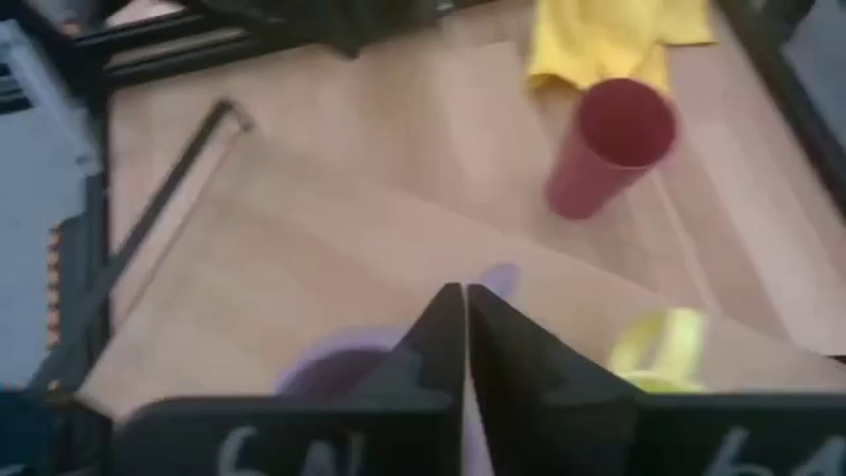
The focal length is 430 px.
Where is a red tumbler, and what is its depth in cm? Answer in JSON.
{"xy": [617, 140], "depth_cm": 36.8}
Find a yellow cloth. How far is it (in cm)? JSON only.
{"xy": [600, 39], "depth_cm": 47.3}
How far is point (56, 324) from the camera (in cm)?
41.6
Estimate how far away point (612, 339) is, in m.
0.251
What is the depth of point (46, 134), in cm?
48.3
